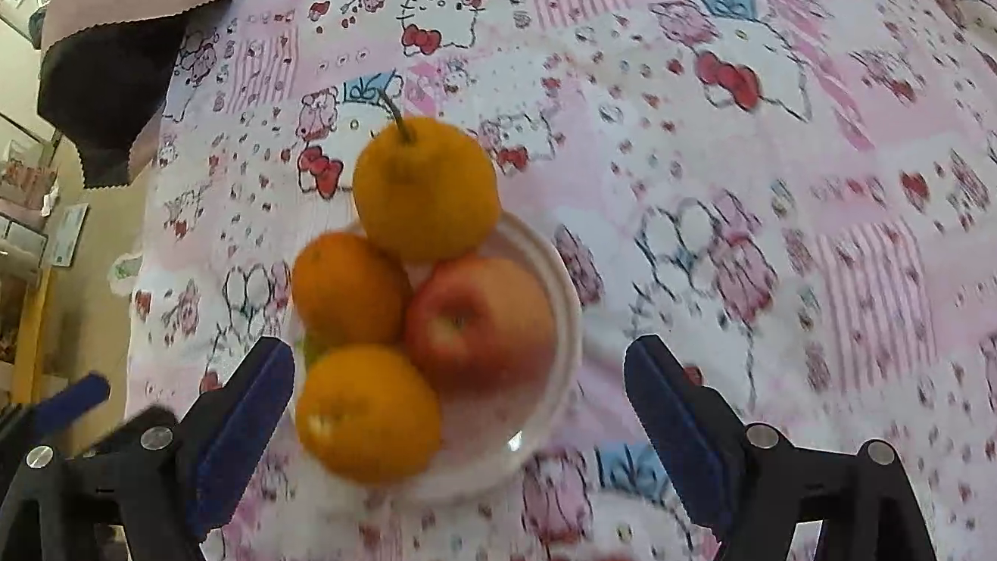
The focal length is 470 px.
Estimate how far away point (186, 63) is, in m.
0.481
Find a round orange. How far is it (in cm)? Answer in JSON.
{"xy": [369, 418], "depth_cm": 21.5}
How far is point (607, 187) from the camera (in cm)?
30.0
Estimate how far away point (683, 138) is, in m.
0.291
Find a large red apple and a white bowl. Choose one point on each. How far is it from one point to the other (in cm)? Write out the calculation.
Large red apple: pixel (478, 322), depth ~ 22.9 cm
White bowl: pixel (491, 434), depth ~ 25.5 cm
Difference in the image plane ~ 7.8 cm
Depth difference = 25.5 - 22.9 = 2.6 cm
Distance = sqrt(difference in the image plane**2 + depth difference**2) = sqrt(7.8**2 + 2.6**2) = 8.2 cm
